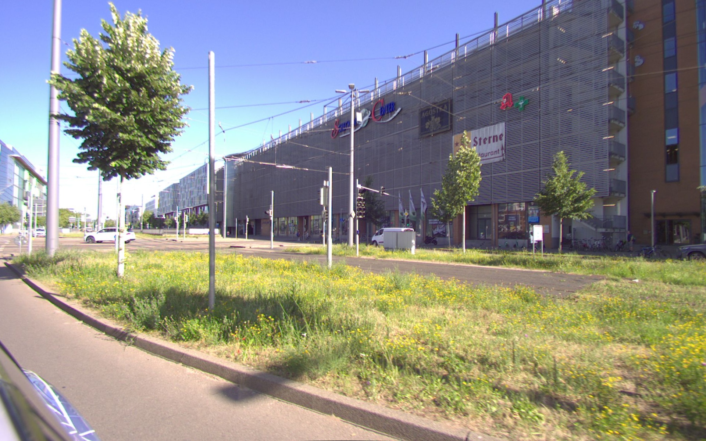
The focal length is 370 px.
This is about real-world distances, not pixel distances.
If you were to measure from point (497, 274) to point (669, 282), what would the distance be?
5.08 metres

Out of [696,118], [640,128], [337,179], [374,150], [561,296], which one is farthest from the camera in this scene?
[337,179]

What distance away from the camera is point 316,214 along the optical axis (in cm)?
7280

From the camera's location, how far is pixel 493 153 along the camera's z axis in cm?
3990

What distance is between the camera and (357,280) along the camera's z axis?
10468 mm

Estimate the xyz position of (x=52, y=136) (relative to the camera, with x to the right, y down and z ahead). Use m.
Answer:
(-12.51, -3.41, 15.53)

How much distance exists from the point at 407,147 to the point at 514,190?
24821 mm

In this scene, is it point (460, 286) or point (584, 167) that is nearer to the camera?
point (460, 286)

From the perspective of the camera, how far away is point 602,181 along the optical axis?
31691mm

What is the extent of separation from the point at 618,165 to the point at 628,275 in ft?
87.0

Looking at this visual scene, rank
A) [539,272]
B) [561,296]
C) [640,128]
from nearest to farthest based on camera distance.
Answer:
[561,296] < [539,272] < [640,128]

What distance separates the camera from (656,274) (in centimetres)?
1294

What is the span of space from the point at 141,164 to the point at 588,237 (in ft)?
122

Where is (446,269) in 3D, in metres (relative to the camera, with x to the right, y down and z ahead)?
(4.30, 2.14, 15.96)

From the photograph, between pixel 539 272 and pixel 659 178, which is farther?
pixel 659 178

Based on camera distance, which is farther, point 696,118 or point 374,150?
point 374,150

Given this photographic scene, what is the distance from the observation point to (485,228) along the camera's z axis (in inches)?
1719

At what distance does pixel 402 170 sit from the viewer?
2047 inches

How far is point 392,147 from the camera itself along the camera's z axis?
198ft

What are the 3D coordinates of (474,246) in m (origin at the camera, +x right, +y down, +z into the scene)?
(14.84, 3.13, 42.91)

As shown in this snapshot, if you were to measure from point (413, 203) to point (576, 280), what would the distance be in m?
37.7

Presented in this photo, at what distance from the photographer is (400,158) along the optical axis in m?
52.6

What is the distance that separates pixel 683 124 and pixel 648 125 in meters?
2.53
